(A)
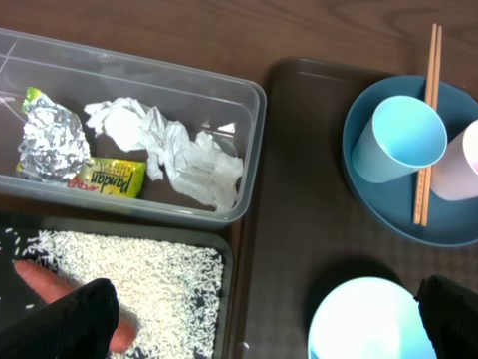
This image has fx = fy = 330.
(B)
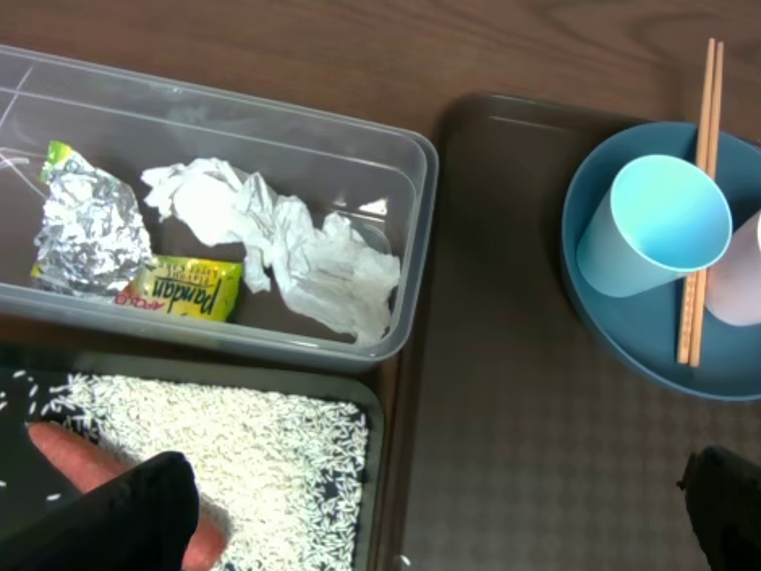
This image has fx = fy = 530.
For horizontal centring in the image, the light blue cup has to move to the left.
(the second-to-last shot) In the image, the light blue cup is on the right.
